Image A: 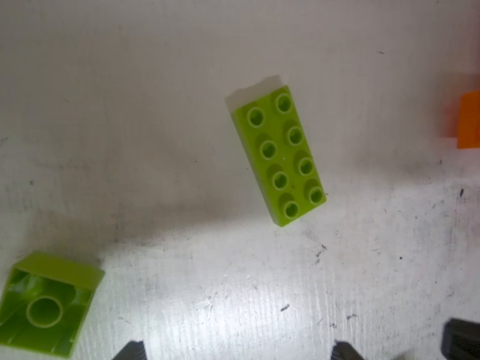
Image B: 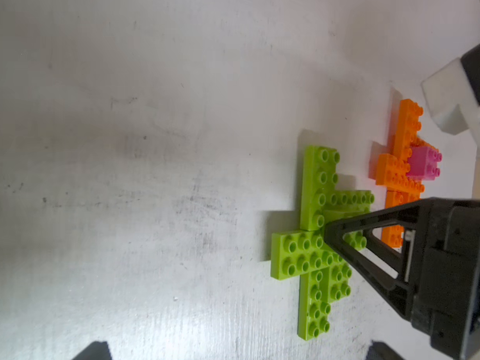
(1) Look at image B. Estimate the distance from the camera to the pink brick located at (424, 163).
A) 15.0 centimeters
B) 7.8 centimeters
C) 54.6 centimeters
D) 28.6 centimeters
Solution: D
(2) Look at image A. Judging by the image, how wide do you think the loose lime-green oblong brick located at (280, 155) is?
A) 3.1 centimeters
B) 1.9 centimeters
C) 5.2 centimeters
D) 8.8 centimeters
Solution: A
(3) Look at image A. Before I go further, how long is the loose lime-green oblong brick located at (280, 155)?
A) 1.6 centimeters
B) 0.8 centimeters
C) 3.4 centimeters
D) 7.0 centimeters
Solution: D
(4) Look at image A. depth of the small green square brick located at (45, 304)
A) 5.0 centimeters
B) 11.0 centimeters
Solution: B
